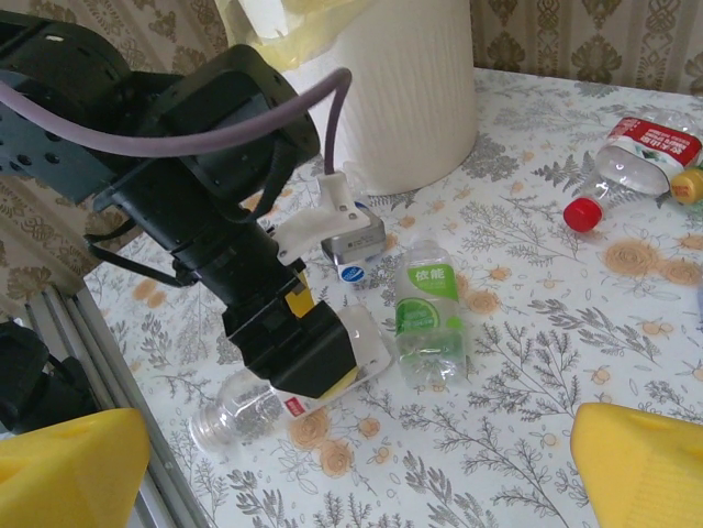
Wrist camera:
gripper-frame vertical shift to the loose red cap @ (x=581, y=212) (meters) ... 0.057 down
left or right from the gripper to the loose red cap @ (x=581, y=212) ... right
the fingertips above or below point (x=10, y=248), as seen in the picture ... below
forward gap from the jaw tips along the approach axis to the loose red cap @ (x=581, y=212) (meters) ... 0.319
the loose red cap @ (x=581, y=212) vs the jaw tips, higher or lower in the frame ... higher
